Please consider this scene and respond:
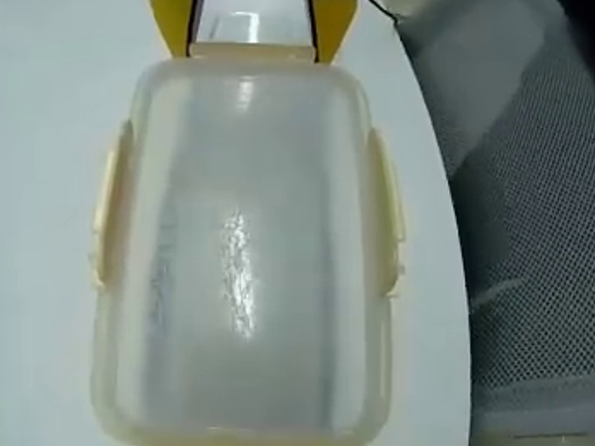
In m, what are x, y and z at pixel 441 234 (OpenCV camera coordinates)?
(0.109, 0.005, 0.259)

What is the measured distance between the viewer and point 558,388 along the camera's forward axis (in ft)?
0.587

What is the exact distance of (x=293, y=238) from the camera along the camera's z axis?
194 millimetres

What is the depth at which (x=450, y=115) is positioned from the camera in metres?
0.344

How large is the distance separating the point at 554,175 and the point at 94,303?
34.5cm

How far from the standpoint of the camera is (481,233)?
279 mm

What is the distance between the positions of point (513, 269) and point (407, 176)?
0.362ft

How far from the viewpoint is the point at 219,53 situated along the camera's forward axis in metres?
0.170

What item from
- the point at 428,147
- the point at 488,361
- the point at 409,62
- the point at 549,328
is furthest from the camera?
the point at 409,62

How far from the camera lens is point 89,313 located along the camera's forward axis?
7.45 inches

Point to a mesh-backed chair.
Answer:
(571, 270)

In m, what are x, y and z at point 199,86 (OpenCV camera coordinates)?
(-0.049, -0.073, 0.176)

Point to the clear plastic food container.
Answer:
(243, 262)

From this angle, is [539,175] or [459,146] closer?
[539,175]

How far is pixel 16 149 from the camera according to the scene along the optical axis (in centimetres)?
23.2

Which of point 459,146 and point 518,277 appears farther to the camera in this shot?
point 459,146

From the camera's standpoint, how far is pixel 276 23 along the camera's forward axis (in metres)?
0.347

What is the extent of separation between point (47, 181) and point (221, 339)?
0.183 metres

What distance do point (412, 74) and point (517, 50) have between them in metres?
0.118
